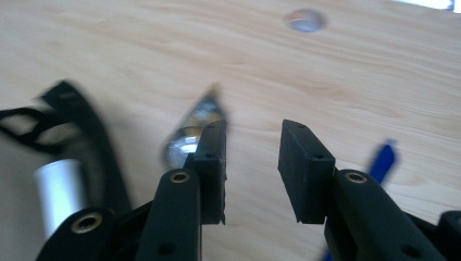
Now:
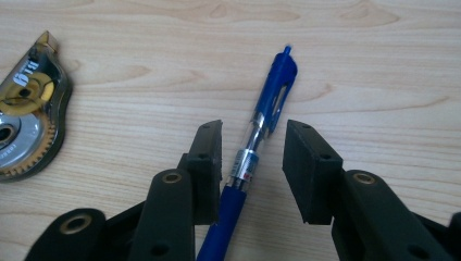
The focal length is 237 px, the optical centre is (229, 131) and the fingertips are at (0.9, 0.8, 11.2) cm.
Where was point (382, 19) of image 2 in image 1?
out of view
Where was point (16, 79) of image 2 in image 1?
[196, 114]
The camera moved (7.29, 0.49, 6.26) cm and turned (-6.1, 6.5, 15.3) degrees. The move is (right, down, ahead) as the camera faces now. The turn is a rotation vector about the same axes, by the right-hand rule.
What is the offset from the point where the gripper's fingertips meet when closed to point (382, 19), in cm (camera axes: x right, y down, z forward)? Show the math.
In image 1: out of view, so can't triangulate
Estimated depth ≈ 16.2 cm
Right of the camera ≈ 10.6 cm
Down from the camera ≈ -7.8 cm
Offset = (right, down, depth) - fingertips = (10.6, -7.8, 16.2) - (0.9, 0.8, 11.2) = (9.7, -8.6, 5.0) cm
Is that point where the fingertips would close? no
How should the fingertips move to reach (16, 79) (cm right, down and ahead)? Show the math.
In image 1: (196, 114)
Lens distortion: small
Without the rotation = (196, 114) rotated by (6.1, -6.5, -15.3) degrees = (161, 101)
Parallax in x = 161 - 16 = 145 px
Pixels from centre = 161 - 229 = -68 px
Depth = (focal length * move right - pixels from centre * move ahead) / parallax = (237 * 7.29 - (-68) * 6.26) / 145 = (1727.73 - (-425.68)) / 145 = 2153.41 / 145 = 14.9 cm
Right of the camera = (x - centre x) * depth / focal length = (16 - 229) * 14.9 / 237 = -13.4 cm
Down from the camera = (y - centre y) * depth / focal length = (79 - 131) * 14.9 / 237 = -3.3 cm
Offset = (right, down, depth) - fingertips = (-13.4, -3.3, 14.9) - (0.9, 0.8, 11.2) = (-14.3, -4.1, 3.7) cm
Is that point where the fingertips would close? no
